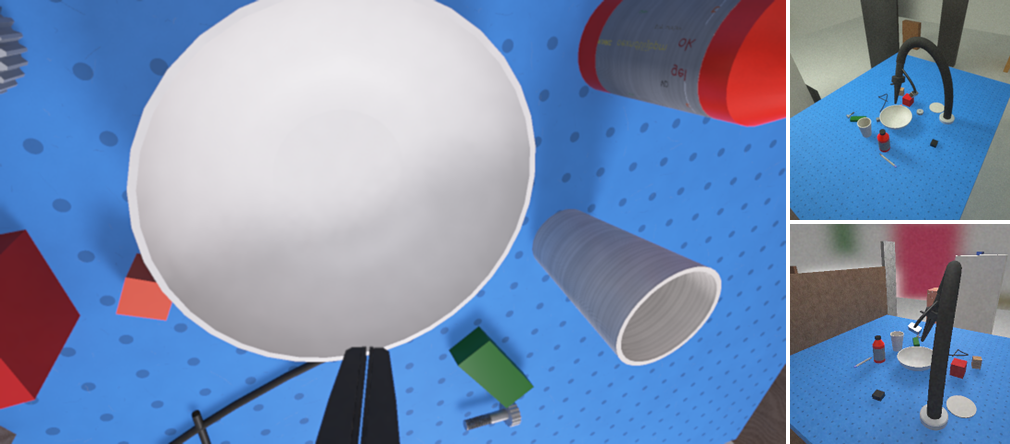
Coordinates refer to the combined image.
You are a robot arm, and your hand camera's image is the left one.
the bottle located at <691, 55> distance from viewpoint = 0.18 meters
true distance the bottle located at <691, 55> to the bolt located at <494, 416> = 0.34 meters
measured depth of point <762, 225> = 0.40 meters
